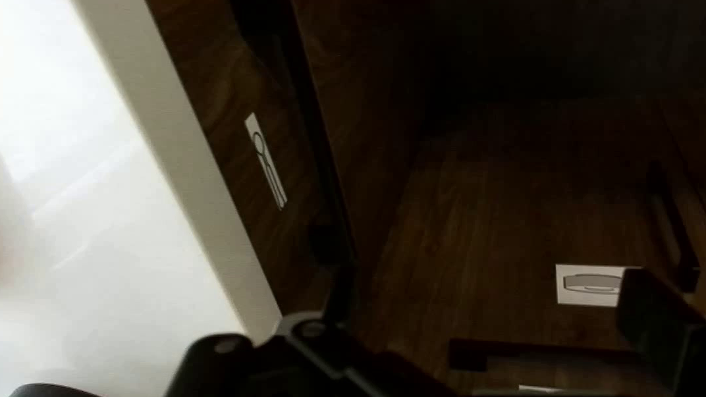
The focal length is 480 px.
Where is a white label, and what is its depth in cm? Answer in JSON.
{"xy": [251, 122], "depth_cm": 30.8}
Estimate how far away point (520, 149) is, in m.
0.806
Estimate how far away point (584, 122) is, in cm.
84.9
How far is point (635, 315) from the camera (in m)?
0.150
